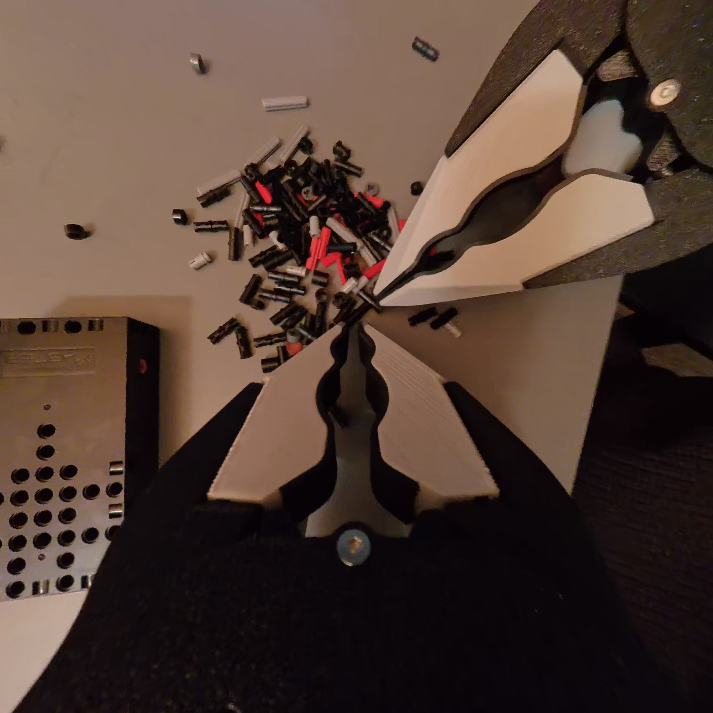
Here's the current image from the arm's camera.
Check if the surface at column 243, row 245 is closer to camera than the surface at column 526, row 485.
no
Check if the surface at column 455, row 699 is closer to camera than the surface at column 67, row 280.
yes
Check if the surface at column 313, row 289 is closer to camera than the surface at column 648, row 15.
no
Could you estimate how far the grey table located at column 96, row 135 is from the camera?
roughly 15.1 centimeters
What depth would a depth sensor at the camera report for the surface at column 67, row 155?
roughly 14.8 centimeters
